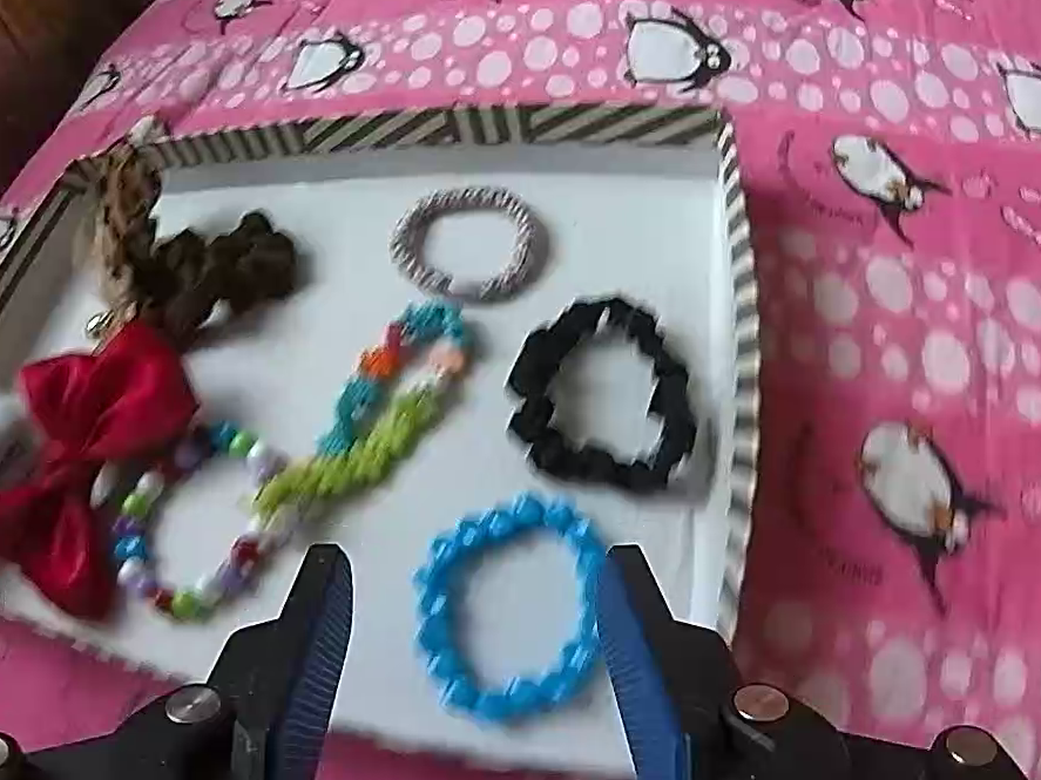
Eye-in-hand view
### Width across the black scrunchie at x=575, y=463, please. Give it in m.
0.051 m

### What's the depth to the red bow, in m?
0.239 m

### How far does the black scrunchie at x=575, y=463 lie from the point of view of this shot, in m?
0.210 m

